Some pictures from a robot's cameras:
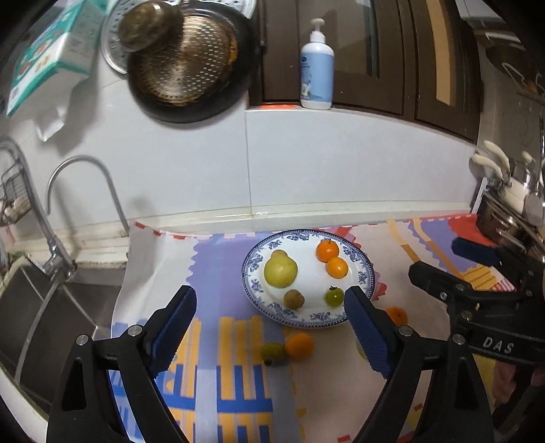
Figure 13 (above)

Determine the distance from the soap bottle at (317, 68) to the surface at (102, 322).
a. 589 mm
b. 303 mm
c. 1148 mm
a.
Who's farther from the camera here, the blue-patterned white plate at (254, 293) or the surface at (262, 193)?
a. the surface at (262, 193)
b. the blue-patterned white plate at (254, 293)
a.
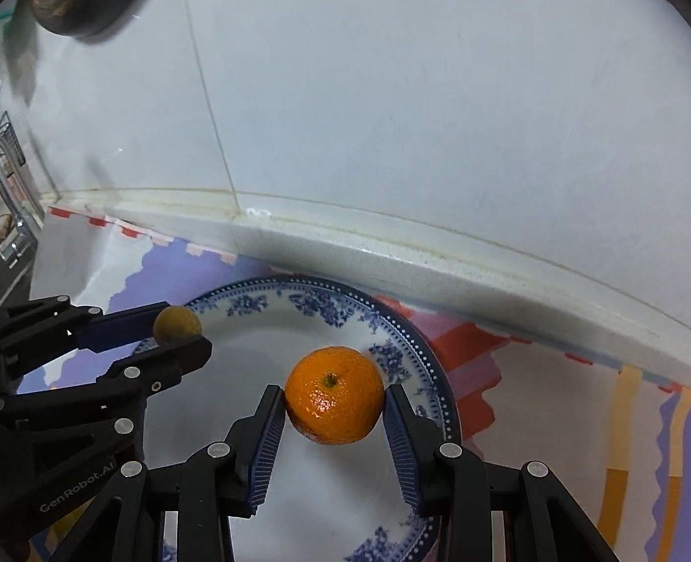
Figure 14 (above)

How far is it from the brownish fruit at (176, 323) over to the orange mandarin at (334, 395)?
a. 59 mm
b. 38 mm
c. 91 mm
c.
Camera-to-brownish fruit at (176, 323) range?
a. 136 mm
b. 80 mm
a.
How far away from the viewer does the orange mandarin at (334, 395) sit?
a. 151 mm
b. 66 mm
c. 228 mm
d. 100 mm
d.
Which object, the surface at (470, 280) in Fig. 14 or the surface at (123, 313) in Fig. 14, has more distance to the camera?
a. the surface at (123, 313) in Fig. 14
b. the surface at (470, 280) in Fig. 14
b.
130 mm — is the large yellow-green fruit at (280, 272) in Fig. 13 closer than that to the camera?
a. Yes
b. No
b.
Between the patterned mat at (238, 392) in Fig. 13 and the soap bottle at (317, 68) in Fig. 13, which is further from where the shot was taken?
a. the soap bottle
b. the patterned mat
a.
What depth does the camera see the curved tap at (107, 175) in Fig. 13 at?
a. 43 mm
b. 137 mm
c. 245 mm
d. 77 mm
c.
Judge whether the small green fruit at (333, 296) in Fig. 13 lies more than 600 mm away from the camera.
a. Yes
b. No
b.
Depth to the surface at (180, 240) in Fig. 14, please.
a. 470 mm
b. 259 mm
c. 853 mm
b.
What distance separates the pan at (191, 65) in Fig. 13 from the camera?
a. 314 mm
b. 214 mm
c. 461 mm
b.
